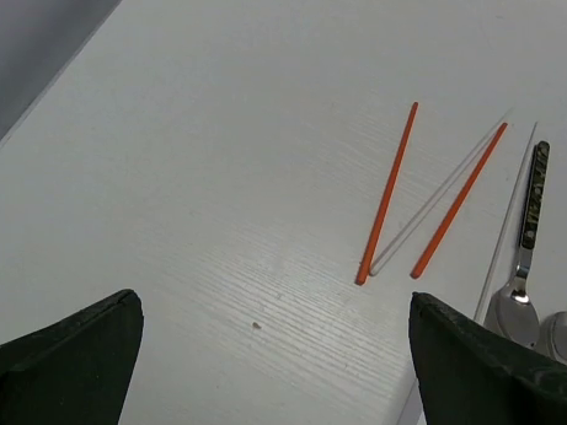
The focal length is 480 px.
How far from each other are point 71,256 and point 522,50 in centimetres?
47.9

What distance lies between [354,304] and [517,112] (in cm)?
26.2

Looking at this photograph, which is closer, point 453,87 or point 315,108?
point 315,108

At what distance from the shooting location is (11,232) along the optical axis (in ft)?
1.231

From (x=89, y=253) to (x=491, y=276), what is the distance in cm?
33.5

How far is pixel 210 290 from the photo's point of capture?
1.242ft

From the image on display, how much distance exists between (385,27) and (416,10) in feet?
0.143

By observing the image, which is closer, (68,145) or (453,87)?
(68,145)

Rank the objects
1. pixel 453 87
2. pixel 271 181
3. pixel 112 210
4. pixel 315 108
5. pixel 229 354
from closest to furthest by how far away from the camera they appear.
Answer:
1. pixel 229 354
2. pixel 112 210
3. pixel 271 181
4. pixel 315 108
5. pixel 453 87

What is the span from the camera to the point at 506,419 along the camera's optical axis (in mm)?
78

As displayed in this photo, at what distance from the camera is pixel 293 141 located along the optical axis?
43.5 cm

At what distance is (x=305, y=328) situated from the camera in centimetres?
37.7

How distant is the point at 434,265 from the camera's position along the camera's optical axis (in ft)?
1.348

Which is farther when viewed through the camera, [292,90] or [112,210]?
[292,90]

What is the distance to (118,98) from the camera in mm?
429

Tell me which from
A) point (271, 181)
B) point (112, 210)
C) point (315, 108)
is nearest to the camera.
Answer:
point (112, 210)

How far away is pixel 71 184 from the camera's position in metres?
0.395

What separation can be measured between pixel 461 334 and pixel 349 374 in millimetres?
285

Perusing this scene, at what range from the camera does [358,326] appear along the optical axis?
384 mm

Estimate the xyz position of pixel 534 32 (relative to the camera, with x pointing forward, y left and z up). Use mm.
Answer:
(521, -267, 191)

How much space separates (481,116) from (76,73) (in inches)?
14.84

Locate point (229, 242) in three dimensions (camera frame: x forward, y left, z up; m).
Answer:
(0.395, 0.044, -0.025)

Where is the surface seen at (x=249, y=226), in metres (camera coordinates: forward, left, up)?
(0.402, 0.028, -0.012)
